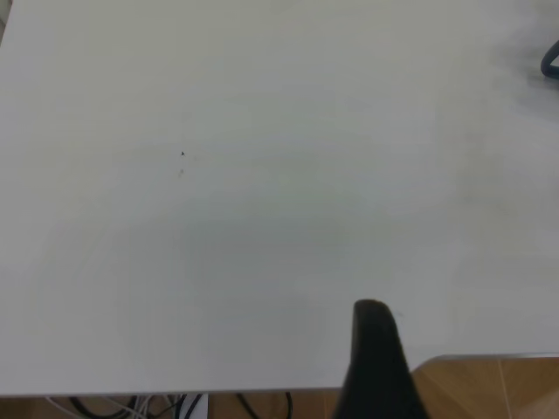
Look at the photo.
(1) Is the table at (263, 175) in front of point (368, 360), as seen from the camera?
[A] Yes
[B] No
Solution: [B] No
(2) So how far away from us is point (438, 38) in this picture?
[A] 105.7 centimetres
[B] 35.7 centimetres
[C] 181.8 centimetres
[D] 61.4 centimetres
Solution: [D] 61.4 centimetres
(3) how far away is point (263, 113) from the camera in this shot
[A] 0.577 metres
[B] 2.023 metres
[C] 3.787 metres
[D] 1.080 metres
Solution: [A] 0.577 metres
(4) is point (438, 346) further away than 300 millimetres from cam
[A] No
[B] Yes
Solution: [B] Yes
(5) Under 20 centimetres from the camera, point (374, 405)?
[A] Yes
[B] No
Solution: [A] Yes
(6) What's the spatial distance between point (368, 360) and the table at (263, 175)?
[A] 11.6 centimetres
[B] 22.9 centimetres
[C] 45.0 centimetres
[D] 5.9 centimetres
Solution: [C] 45.0 centimetres
